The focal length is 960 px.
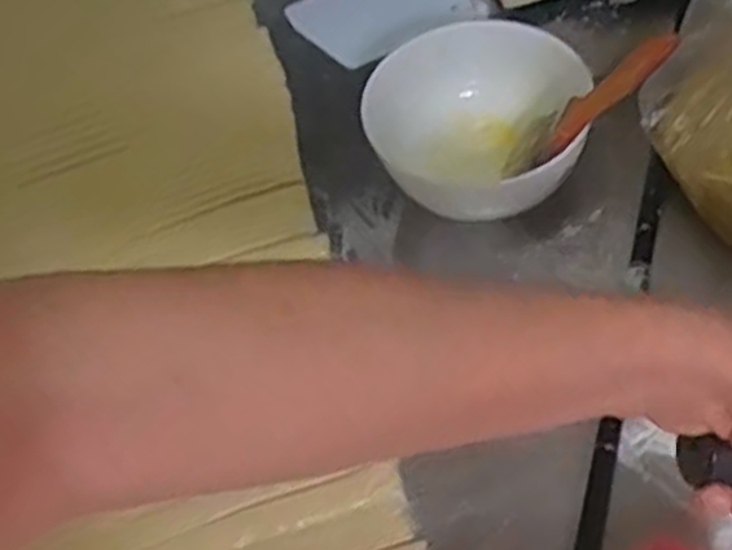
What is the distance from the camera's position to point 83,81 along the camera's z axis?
118.0 centimetres

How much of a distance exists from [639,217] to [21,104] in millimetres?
822

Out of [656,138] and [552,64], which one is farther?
[552,64]

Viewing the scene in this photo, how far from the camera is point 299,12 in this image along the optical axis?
819 millimetres

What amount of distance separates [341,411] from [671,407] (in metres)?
0.123

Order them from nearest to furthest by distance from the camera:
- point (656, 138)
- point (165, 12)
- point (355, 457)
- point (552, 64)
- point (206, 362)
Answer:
point (206, 362) → point (355, 457) → point (656, 138) → point (552, 64) → point (165, 12)

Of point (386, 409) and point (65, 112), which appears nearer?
point (386, 409)

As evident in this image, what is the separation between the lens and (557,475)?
21.23 inches

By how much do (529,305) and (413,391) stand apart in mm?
44

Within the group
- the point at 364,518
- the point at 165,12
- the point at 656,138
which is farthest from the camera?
the point at 165,12

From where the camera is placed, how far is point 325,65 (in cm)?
79.5

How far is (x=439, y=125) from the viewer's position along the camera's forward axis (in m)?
0.671

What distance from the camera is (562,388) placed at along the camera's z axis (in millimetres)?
313

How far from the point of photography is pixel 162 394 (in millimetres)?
270

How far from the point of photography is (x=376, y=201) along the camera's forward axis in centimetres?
68.7

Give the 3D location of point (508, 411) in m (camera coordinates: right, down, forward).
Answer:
(0.047, 0.045, 0.313)

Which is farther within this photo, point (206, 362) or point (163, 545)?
point (163, 545)

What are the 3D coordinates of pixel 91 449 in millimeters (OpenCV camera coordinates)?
(-73, 46, 269)

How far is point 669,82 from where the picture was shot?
0.623m

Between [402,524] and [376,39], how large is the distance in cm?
41.7

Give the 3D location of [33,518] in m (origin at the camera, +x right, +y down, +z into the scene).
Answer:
(-0.088, 0.064, 0.270)

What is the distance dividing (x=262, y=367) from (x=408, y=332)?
4.4 centimetres

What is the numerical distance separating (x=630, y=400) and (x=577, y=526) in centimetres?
21.9
